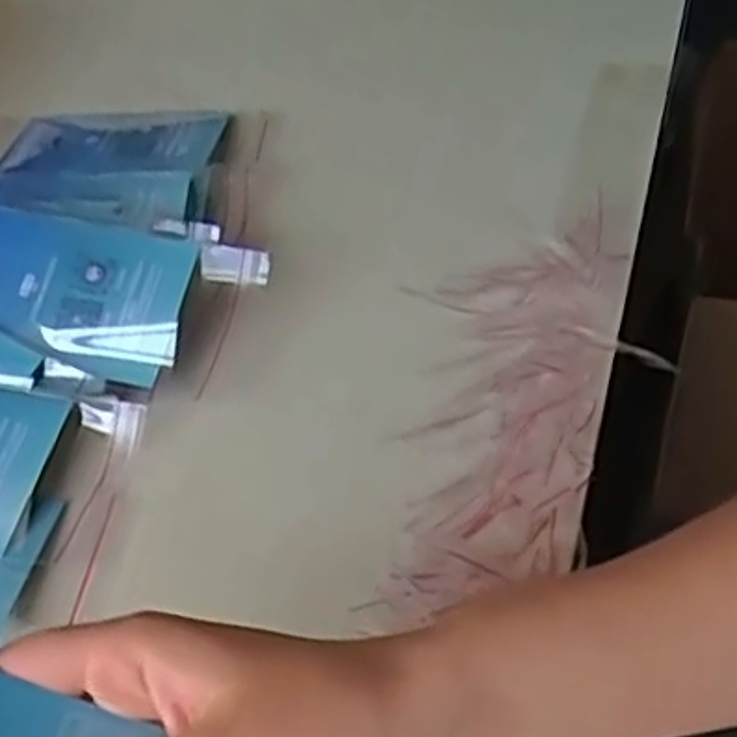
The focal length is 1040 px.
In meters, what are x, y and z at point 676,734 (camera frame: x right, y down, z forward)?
(0.106, 0.125, 0.346)

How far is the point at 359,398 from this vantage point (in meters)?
0.501

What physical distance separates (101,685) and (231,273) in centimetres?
27.3

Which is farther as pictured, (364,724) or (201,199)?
(201,199)

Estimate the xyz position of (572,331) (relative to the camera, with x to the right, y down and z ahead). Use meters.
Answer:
(0.104, -0.018, 0.523)

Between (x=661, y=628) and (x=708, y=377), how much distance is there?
0.619 meters

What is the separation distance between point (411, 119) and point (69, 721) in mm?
861

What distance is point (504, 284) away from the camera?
54.0 cm

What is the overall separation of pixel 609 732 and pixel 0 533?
27.5 cm

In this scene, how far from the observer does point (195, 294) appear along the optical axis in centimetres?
53.1

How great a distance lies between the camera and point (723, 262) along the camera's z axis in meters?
1.463

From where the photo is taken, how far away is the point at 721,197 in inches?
54.80

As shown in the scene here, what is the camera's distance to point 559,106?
1.006 meters

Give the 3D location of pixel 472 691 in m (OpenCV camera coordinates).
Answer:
(0.031, 0.094, 0.298)

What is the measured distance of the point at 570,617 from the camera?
322 millimetres

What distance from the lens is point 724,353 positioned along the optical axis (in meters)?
0.894

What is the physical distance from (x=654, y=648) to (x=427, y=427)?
0.604 ft

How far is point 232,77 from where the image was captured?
107.0cm

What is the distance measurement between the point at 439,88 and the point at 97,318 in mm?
588
